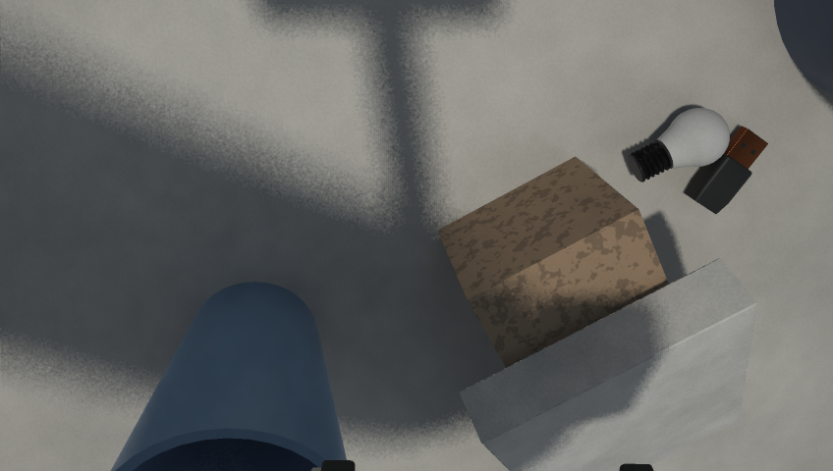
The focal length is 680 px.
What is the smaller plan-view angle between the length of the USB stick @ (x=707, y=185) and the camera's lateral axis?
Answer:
~58°
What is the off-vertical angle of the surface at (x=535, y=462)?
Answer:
~62°
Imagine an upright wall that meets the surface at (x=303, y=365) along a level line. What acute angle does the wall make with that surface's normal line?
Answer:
~84°
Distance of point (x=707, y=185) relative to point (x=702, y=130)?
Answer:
~29 mm
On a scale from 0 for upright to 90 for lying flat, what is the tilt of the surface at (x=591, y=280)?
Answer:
~90°
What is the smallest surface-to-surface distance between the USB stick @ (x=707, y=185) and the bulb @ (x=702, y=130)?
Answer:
~5 mm
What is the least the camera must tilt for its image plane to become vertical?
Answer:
~65°
